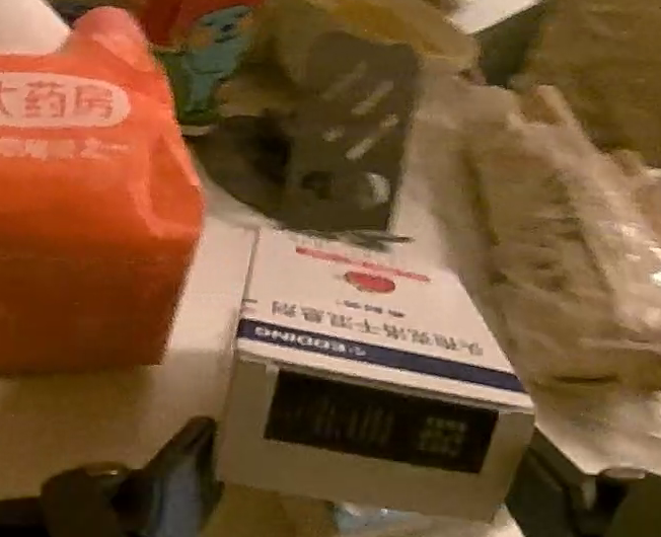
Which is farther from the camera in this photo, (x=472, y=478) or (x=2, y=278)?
(x=2, y=278)

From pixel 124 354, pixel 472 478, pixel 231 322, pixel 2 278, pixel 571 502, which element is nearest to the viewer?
pixel 571 502

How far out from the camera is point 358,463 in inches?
5.18

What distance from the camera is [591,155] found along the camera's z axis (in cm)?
35.1

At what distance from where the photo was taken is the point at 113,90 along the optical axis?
0.171 meters

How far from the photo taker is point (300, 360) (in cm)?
12.9

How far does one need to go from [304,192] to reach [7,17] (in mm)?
146

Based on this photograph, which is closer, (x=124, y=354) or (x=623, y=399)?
(x=124, y=354)

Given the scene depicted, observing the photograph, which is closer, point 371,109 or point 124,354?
point 124,354

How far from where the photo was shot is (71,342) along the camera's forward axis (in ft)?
0.600

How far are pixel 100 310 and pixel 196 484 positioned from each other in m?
0.068

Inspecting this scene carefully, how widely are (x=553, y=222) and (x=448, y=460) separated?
0.689 feet

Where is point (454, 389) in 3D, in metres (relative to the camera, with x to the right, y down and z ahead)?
(0.022, 0.021, 0.129)

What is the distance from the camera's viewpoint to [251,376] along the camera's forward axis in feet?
0.418

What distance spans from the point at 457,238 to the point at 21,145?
0.737 ft

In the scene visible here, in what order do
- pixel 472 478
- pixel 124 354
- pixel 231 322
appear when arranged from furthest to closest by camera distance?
pixel 231 322, pixel 124 354, pixel 472 478

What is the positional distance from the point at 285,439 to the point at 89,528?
48mm

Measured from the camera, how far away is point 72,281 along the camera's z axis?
0.171 metres

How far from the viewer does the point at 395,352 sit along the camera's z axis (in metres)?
0.138

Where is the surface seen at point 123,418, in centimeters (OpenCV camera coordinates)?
(-5.4, 3.9, 18.9)

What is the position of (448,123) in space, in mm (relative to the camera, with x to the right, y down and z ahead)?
(72, -89, 451)

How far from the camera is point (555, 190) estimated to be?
332mm

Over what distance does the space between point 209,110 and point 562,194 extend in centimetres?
15.9
